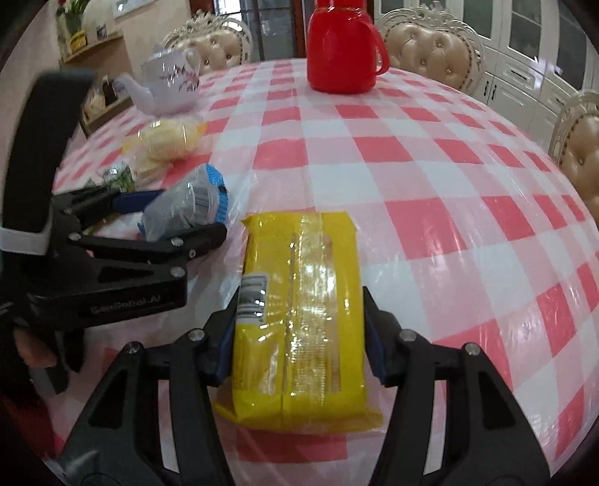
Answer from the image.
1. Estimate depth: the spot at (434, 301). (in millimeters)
The spot at (434, 301) sits about 123 millimeters away.
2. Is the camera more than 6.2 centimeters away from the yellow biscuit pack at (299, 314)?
yes
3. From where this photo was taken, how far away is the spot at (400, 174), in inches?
It's 8.0 inches away.
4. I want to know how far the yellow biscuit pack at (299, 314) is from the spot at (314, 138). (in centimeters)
Best guess: 21.8 centimeters.
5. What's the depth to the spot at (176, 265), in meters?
Looks like 0.102 meters.
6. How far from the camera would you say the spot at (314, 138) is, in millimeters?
It's 251 millimeters away.
